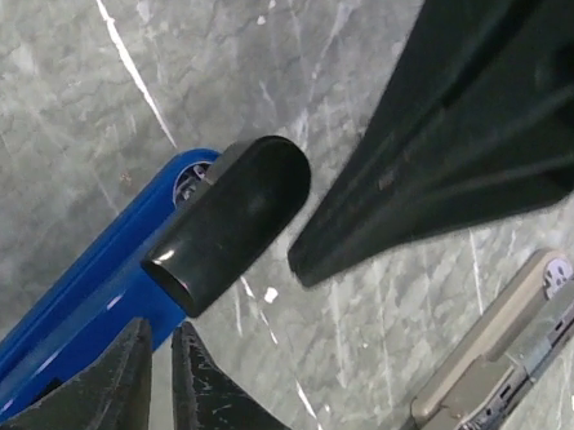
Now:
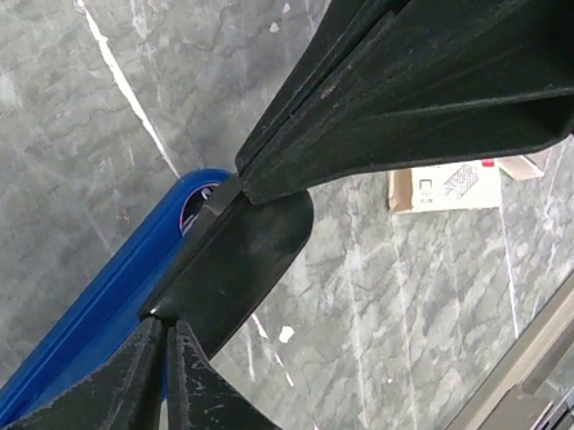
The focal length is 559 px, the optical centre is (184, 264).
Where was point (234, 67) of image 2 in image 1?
[225, 52]
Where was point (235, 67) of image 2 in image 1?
[226, 53]
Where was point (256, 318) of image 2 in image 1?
[243, 279]
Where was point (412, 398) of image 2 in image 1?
[385, 363]
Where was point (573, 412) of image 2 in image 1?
[532, 379]
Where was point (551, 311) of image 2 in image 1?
[512, 291]
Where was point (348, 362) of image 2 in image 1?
[327, 325]
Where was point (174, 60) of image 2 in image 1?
[173, 42]
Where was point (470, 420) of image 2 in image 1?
[439, 386]
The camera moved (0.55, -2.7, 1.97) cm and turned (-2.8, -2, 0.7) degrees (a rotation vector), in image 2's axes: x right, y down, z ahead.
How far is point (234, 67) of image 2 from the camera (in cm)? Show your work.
Match in image 1: (225, 52)
Lens distortion: small
With the camera's turn undone = (225, 52) rotated by (2.8, 2, -0.7) degrees = (243, 19)
Shift in y = 19 - 67 = -48 px
Pixels from centre = 19 - 264 = -245 px
Depth = (focal length × move down - pixels from centre × move ahead) / shift = (559 × (-2.7) - (-245) × 1.97) / (-48) = (-1509.3 - (-482.65)) / (-48) = -1026.65 / (-48) = 21.4 cm
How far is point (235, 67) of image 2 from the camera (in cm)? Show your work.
Match in image 1: (226, 53)
Lens distortion: small
With the camera's turn undone = (226, 53) rotated by (2.8, 2, -0.7) degrees = (244, 20)
Shift in y = 20 - 67 = -47 px
Pixels from centre = 20 - 264 = -244 px
Depth = (focal length × move down - pixels from centre × move ahead) / shift = (559 × (-2.7) - (-244) × 1.97) / (-47) = (-1509.3 - (-480.68)) / (-47) = -1028.62 / (-47) = 21.9 cm
